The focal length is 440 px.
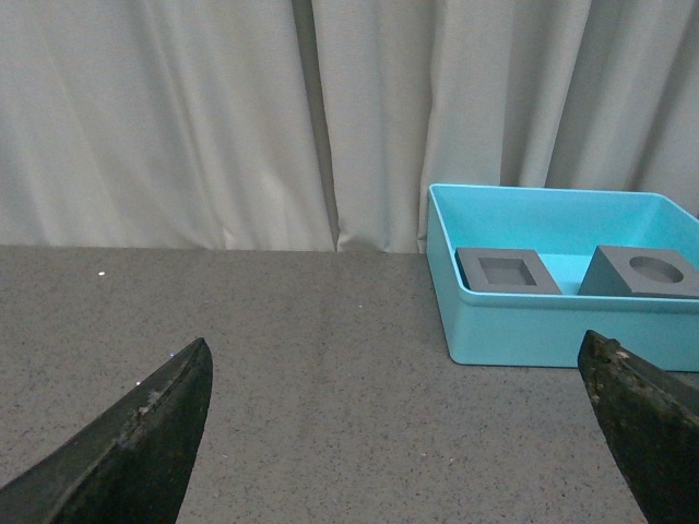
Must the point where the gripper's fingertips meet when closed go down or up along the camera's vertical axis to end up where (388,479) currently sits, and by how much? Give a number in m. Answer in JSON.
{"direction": "down", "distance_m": 0.151}

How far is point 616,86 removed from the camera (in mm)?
526

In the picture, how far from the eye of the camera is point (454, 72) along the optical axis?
48.8 cm

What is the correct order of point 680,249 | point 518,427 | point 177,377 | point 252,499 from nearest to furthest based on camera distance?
point 177,377 < point 252,499 < point 518,427 < point 680,249

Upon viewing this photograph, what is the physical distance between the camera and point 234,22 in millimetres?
472

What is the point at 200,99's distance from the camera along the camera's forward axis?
0.518 meters

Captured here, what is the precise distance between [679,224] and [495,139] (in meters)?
0.261

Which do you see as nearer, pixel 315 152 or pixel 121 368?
pixel 121 368

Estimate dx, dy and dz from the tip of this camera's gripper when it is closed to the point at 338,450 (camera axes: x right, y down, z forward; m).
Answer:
(-0.019, 0.136, 0.268)

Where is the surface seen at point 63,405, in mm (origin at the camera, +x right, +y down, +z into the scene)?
(-264, 127, 400)

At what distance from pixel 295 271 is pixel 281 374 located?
18.5 centimetres

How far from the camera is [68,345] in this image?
46.3cm

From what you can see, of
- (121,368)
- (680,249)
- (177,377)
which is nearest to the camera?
(177,377)

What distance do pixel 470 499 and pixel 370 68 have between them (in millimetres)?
435

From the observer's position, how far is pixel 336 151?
1.731 ft

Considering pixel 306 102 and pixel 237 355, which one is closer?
pixel 237 355

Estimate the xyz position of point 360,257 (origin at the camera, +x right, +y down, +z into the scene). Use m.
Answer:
(0.017, -0.016, 0.626)

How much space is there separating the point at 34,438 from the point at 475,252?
45.5cm

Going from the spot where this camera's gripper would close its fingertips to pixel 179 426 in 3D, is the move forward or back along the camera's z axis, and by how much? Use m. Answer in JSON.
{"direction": "back", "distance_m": 0.020}

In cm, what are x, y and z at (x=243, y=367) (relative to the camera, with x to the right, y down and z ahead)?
(-10.8, 10.1, 44.5)

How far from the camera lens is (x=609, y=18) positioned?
1.626 feet

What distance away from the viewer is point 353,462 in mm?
361

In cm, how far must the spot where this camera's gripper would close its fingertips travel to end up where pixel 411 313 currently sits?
42.8

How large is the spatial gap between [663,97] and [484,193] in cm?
25.9

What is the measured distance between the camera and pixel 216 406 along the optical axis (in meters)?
0.404

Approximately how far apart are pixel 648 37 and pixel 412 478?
54.1 cm
